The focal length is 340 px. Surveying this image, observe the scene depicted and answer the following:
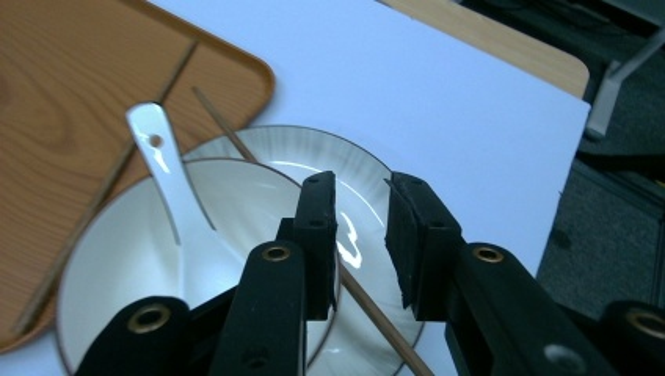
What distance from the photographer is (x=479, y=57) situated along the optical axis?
0.336 m

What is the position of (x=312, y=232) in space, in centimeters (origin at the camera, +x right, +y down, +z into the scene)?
(-0.4, 1.0, 7.4)

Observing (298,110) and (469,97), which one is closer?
(298,110)

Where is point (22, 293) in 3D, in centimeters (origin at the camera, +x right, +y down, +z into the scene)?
(-18.0, 6.2, 19.7)

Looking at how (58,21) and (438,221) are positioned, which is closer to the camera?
(438,221)

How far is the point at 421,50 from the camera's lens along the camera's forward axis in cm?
33.3

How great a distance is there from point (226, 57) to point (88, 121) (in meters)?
0.120

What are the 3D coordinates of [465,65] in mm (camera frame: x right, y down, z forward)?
(129, -119, 329)

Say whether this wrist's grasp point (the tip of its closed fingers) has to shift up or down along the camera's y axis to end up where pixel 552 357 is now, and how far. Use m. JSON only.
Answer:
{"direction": "down", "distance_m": 0.018}

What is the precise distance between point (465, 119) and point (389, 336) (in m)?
0.195

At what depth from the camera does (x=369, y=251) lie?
22.0 cm

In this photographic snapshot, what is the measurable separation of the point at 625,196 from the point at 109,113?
1.273 m

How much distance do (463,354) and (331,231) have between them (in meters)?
0.037

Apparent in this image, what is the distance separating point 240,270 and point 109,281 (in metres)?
0.059

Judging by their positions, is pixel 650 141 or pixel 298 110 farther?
pixel 650 141

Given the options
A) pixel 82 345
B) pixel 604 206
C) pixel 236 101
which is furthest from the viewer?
pixel 604 206

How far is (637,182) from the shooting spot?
1.028 m

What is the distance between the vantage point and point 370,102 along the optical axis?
0.964 ft

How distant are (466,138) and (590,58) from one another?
1.342 metres

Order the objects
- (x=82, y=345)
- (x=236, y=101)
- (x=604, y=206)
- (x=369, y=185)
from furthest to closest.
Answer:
(x=604, y=206) → (x=236, y=101) → (x=369, y=185) → (x=82, y=345)

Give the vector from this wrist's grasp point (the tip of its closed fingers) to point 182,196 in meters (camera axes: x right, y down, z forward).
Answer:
(-0.080, -0.002, 0.050)

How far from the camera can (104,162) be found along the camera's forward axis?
24.2 cm

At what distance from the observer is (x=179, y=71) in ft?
0.951

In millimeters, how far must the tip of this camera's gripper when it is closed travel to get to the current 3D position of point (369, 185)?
121

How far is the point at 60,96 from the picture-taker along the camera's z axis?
266 millimetres

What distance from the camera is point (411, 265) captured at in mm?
83

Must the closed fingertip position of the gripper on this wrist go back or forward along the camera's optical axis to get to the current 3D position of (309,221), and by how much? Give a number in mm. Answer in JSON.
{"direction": "back", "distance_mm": 36}
